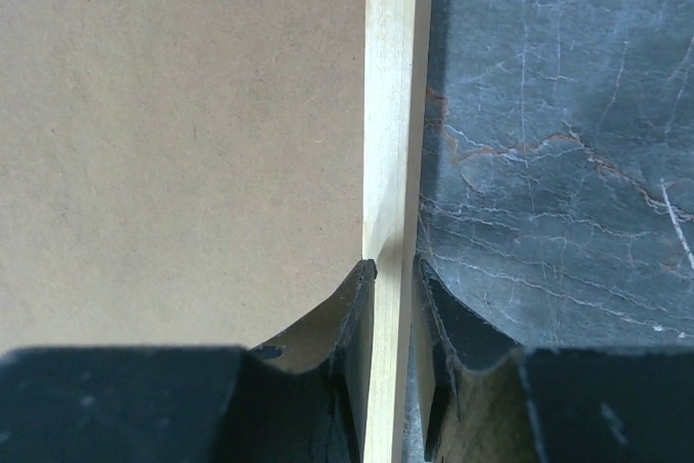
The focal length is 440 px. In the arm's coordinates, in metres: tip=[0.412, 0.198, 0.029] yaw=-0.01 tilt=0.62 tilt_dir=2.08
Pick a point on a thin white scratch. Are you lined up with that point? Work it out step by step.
Thin white scratch: at (693, 262)
Spot straight below the gripper: (406, 251)
Gap right in the image ≈ 0.092 m
Gap up in the image ≈ 0.009 m (measured in the arm's xy plane; from this camera angle, the point appears below the landing spot)
Image right, in the arm's axes = (cos(yaw), sin(yaw)) = (cos(-0.01), sin(-0.01)) = (1.000, -0.010)
Image up, in the arm's axes = (-sin(yaw), cos(yaw)) = (0.010, 1.000)
Move = gap right · image right + gap up · image up = 0.092 · (1.000, -0.010) + 0.009 · (0.010, 1.000) = (0.092, 0.008) m
Target = tip + move = (0.412, 0.198) + (0.092, 0.008) = (0.504, 0.206) m
Distance to move = √(0.092² + 0.008²) = 0.092 m
Lined up (within 0.02 m)? 0.092 ≥ 0.02, so no
